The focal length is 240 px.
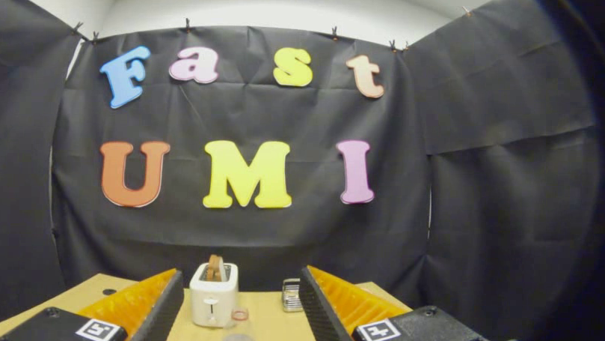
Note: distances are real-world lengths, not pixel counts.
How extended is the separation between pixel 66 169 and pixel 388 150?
1469 millimetres

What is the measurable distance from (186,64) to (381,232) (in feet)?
4.091

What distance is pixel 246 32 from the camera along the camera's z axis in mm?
1057

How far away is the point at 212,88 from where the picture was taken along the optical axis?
0.961 meters

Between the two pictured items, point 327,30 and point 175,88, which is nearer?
point 175,88

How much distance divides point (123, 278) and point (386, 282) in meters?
1.190

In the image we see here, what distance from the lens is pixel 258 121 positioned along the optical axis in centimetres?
99.8

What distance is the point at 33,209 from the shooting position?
51.0cm

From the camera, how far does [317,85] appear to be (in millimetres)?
1107

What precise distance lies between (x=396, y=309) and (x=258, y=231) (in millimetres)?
852

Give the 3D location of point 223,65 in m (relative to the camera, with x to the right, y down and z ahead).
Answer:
(-0.334, -0.562, 0.997)

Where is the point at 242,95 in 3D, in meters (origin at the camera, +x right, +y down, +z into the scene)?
(-0.245, -0.375, 0.997)

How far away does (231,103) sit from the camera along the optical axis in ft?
3.201

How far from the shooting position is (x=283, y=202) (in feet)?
3.106

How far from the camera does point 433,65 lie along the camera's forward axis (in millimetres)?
1074

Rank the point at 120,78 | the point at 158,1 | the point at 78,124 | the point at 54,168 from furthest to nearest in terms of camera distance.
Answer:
the point at 158,1 > the point at 120,78 > the point at 78,124 > the point at 54,168

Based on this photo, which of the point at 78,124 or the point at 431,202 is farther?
the point at 431,202

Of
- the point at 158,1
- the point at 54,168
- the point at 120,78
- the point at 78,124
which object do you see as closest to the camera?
the point at 54,168

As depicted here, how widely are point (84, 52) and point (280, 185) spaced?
1.342 metres

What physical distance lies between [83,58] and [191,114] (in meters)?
0.803

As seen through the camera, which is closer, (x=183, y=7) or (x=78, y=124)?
(x=78, y=124)

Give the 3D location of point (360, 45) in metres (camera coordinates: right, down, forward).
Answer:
(0.389, -0.820, 1.236)

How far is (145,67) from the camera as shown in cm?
89.4
